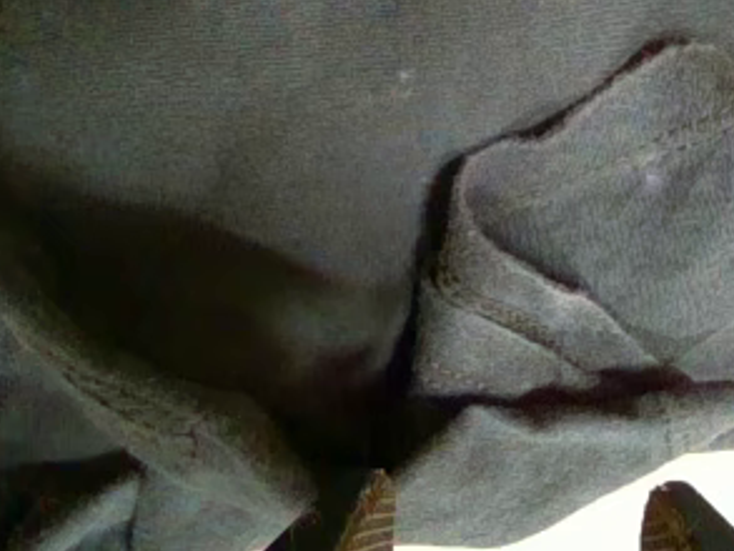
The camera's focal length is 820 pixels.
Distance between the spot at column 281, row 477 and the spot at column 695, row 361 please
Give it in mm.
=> Straight line: 101 millimeters.
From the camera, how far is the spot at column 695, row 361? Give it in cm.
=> Estimated at 19.4 centimeters.
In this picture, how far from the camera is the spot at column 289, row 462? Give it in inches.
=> It's roughly 7.3 inches from the lens.
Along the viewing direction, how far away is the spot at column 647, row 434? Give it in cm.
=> It's 19.3 centimeters away.
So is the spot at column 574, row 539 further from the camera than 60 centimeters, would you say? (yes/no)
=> no
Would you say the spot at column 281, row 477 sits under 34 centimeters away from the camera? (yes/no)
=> yes
